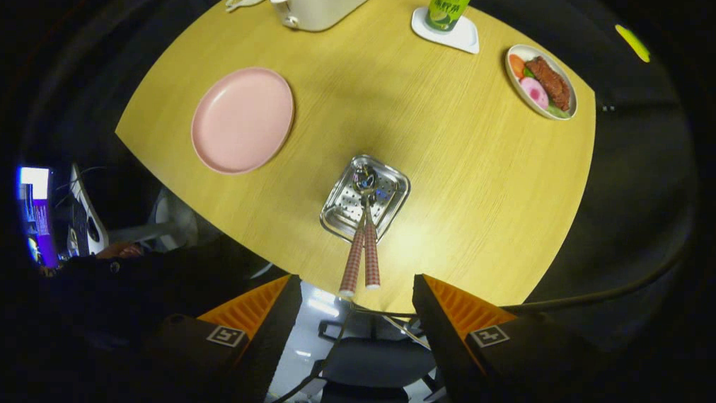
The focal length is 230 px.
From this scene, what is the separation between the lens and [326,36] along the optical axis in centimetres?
32.8

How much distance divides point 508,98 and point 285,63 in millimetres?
408

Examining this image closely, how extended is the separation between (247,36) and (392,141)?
1.414 ft

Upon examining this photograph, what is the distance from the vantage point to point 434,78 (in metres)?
0.32

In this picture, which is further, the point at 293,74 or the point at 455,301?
the point at 293,74

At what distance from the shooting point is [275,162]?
349 millimetres

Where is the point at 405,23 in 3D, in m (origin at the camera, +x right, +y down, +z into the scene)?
(0.092, -0.395, 0.311)

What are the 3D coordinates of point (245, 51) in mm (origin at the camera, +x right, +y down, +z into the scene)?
(-239, -356, 342)

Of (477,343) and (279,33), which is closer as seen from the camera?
(477,343)

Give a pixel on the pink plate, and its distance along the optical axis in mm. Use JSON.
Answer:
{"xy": [243, 120], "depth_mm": 342}

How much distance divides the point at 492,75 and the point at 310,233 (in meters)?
0.45

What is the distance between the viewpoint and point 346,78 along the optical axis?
33.2cm

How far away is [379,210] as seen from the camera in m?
0.33

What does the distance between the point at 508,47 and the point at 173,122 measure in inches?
28.83

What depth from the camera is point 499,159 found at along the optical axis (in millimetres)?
316

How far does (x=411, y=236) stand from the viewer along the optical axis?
34.2 cm

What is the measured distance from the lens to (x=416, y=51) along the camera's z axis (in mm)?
315

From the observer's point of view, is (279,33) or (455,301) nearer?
(455,301)

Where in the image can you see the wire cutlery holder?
(391, 201)
